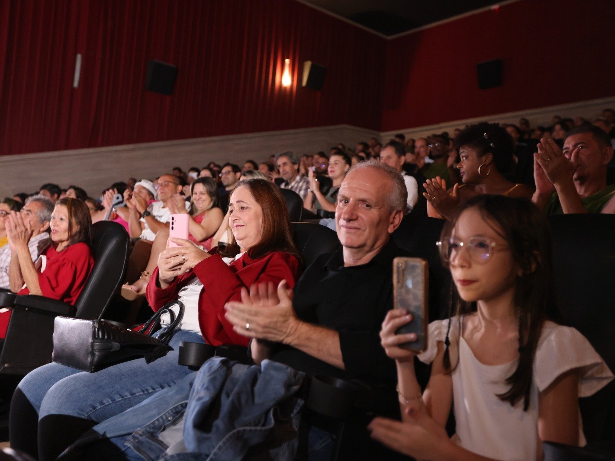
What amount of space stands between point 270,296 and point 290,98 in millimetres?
9815

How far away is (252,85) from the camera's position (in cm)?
1025

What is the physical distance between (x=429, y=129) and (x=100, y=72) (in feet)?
18.9

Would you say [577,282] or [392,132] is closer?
[577,282]

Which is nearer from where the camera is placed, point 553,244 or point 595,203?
point 553,244

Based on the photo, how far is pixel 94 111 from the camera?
8704 mm

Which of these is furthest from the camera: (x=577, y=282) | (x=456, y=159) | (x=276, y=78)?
(x=276, y=78)

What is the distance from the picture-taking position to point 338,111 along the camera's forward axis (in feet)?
37.3

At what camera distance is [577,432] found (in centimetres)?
102

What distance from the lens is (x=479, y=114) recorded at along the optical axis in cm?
978

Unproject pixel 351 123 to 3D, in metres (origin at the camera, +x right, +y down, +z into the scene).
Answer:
(0.89, -2.17, 11.53)

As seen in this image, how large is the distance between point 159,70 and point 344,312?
27.5 ft

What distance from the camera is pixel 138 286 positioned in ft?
10.1

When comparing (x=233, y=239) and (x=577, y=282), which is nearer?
(x=577, y=282)

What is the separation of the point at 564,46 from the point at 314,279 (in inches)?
338

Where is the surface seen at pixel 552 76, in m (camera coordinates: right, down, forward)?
(3.78, -2.38, 8.81)

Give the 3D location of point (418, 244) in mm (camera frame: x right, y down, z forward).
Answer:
(328, 42, 1688)

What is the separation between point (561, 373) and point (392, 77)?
11284mm

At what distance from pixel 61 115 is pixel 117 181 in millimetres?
1242

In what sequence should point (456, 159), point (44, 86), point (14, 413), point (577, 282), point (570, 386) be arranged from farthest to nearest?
point (44, 86) → point (456, 159) → point (14, 413) → point (577, 282) → point (570, 386)

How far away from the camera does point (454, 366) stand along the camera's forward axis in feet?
3.80

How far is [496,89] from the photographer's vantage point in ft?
31.2

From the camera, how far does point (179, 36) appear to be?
30.5 ft
